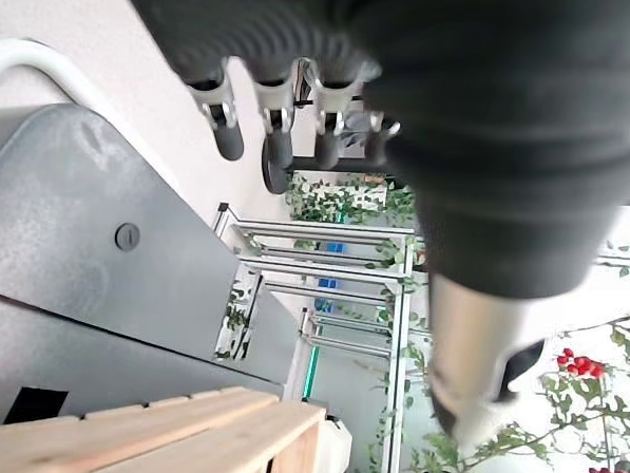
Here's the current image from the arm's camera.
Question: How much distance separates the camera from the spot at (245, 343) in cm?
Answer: It's 52.3 centimeters away.

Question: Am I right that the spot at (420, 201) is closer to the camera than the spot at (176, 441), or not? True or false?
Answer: true

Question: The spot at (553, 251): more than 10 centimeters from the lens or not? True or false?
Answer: false

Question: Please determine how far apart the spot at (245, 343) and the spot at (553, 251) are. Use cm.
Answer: 52.0 centimeters or so.

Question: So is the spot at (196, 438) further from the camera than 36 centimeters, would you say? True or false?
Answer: false

